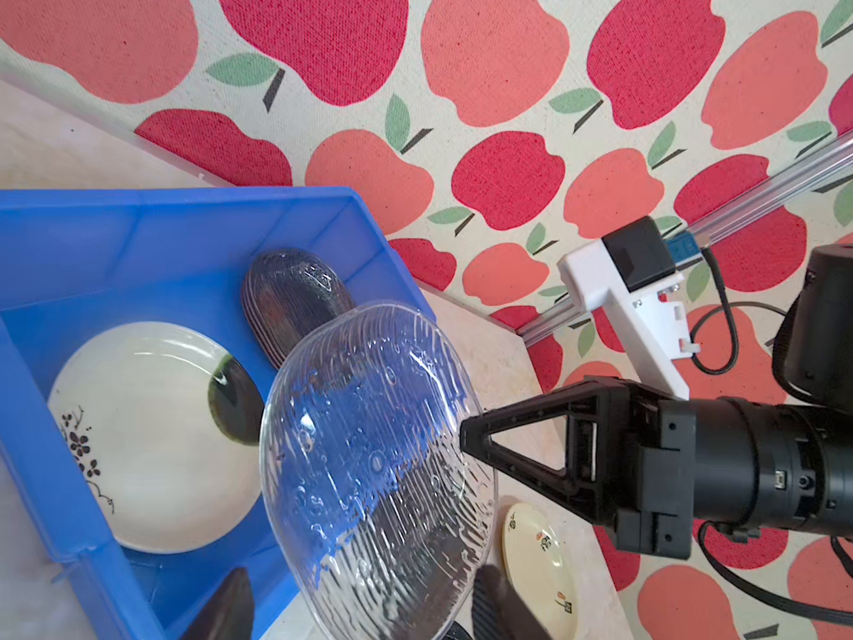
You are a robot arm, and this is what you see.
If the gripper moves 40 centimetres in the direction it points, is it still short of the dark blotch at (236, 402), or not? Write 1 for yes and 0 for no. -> 0
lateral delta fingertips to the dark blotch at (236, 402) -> From here, 0.099 metres left.
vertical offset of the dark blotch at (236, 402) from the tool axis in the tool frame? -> Go 0.115 metres down.
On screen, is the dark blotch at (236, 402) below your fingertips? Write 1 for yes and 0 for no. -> 0.
